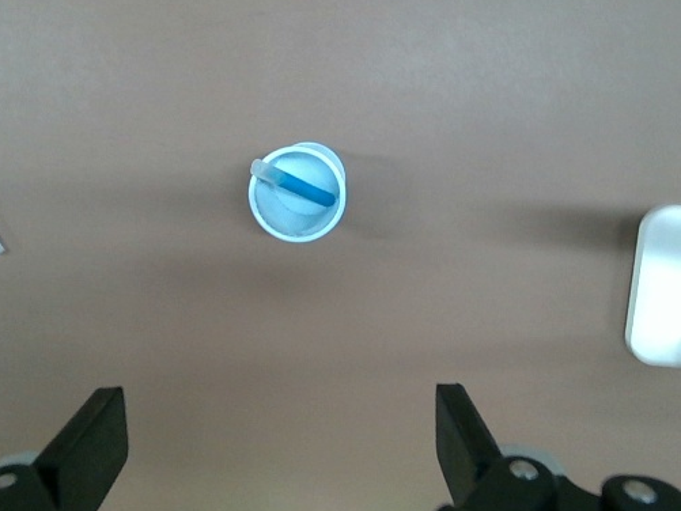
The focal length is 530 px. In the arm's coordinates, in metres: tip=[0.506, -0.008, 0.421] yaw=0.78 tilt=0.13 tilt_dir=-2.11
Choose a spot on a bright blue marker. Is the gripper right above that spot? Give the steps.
Bright blue marker: pixel (265, 171)
Spot straight below the gripper: (351, 199)
Offset right in the picture ≈ -0.071 m
Offset up in the picture ≈ 0.041 m
Picture right, in the arm's axes = (cos(yaw), sin(yaw)) = (cos(0.78), sin(0.78)) = (0.711, 0.703)
Picture up, in the arm's axes = (-sin(yaw), cos(yaw)) = (-0.703, 0.711)
Move = offset right · picture right + offset up · picture up = -0.071 · (0.711, 0.703) + 0.041 · (-0.703, 0.711) = (-0.079, -0.021) m
Target = tip + move = (0.506, -0.008) + (-0.079, -0.021) = (0.427, -0.029) m
Distance to move = √((-0.079)² + (-0.021)²) = 0.082 m
Lined up (within 0.02 m)? 0.082 ≥ 0.02, so no
